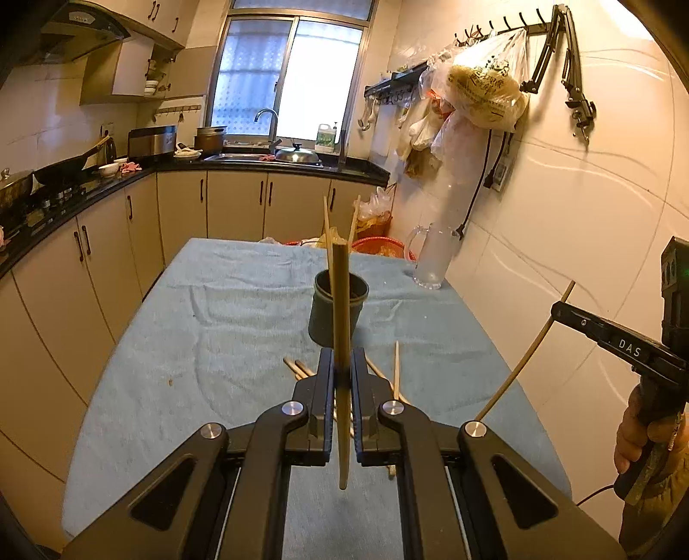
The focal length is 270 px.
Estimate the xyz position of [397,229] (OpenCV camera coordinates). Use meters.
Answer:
(0.283, -0.296, 1.345)

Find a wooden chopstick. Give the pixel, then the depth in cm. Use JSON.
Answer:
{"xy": [340, 302], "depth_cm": 9.1}

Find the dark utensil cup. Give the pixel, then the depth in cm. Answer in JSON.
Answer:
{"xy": [321, 321], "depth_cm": 39.1}

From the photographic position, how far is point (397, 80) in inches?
42.33

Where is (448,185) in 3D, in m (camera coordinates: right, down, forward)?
(0.398, -0.381, 0.893)

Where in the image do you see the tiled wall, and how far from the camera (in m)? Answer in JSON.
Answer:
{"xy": [560, 216], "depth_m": 0.434}

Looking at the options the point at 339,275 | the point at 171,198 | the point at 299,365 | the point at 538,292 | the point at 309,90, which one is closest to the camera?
the point at 339,275

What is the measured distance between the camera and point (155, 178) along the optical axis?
1.193 meters

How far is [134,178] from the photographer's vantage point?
968 millimetres

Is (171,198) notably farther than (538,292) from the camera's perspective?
Yes

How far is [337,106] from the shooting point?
67.82 inches

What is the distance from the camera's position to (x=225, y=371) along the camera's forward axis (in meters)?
0.329

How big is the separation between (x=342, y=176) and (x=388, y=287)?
1055 mm

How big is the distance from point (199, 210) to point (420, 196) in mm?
1255

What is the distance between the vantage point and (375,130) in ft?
5.356

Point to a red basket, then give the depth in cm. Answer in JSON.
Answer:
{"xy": [379, 248], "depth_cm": 111.3}

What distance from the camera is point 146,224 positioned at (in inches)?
47.33

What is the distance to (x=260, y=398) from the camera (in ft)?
1.008

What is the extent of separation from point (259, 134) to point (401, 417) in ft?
7.224

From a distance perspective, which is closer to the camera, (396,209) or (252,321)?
(252,321)

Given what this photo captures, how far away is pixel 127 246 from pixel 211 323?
1131 mm
